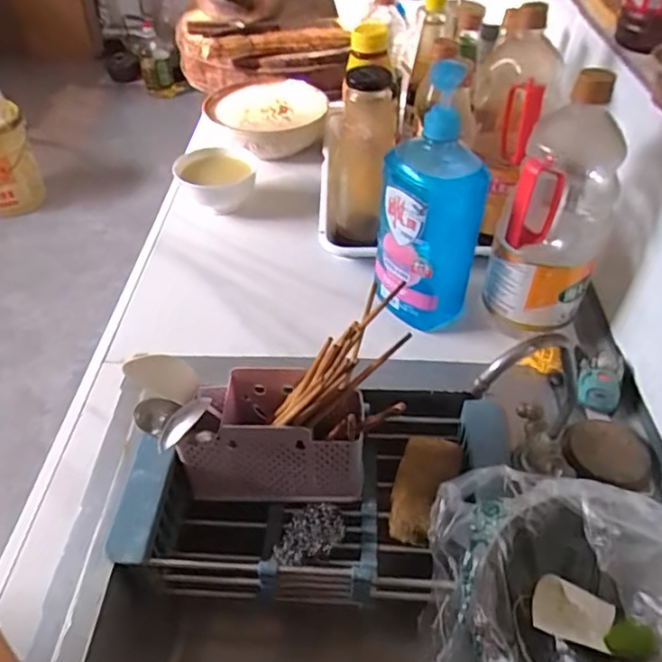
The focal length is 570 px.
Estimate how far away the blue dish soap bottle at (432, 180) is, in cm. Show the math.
Edges: (458, 62), (405, 324)
True size ≈ 28.9 cm
Apparent size = √((458 − 405)² + (324 − 62)²) = 267 px
Distance = focal length × true size ÷ apparent size = 570 × 28.9 ÷ 267 = 61.7 cm
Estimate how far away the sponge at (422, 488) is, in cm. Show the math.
Edges: (440, 437), (401, 543)
True size ≈ 11.9 cm
Apparent size = √((440 − 401)² + (543 − 437)²) = 113 px
Distance = focal length × true size ÷ apparent size = 570 × 11.9 ÷ 113 = 60.0 cm
